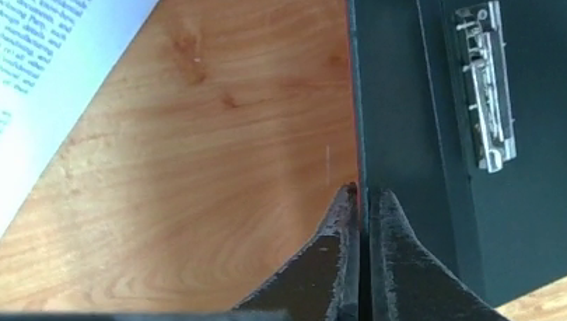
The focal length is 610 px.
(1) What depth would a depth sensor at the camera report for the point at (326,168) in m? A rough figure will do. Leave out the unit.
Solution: 0.34
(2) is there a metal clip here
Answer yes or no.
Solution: Yes
